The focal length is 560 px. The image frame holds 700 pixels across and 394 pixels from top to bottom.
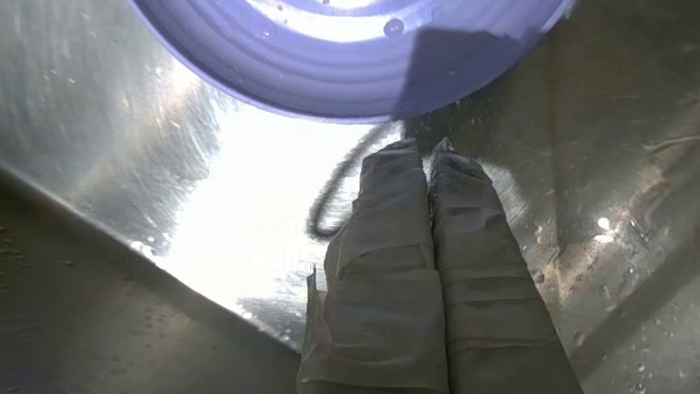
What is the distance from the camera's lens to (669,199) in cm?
24.3

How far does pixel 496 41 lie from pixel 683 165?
0.10 metres

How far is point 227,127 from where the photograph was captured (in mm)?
264

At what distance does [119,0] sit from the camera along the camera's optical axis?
24.6 cm

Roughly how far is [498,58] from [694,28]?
0.08m

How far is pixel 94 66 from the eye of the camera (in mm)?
261

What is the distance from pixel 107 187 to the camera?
0.29 m

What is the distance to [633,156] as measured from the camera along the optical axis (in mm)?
239

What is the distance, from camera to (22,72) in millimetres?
267

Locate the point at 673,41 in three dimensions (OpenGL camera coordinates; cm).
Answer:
(13.1, 6.3, -22.0)

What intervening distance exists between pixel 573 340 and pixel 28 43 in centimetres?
29.8

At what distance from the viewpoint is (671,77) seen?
0.737 feet

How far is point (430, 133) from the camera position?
25.0 cm

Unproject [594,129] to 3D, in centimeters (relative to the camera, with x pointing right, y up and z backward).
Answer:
(10.6, 2.9, -23.8)

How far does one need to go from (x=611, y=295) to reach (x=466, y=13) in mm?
151

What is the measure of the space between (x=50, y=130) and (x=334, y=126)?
0.14 metres

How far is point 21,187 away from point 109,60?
89 millimetres

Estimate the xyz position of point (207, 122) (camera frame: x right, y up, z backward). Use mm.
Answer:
(-66, 35, -264)
